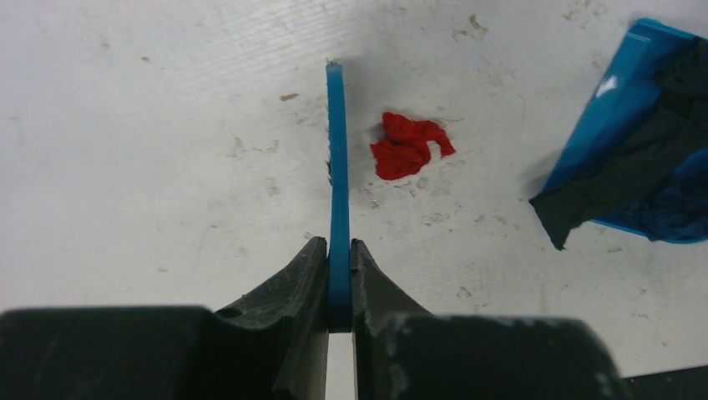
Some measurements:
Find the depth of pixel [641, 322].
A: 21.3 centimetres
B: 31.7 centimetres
B
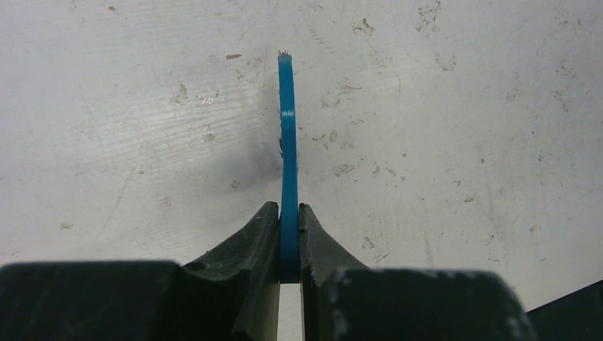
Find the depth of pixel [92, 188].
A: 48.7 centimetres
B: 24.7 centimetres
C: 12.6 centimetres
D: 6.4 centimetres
B
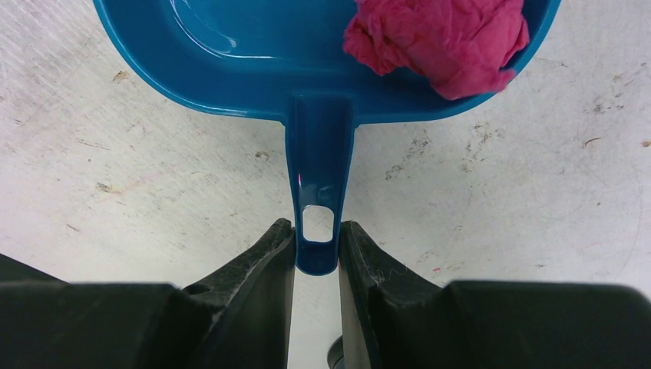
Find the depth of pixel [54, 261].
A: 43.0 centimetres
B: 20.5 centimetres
B
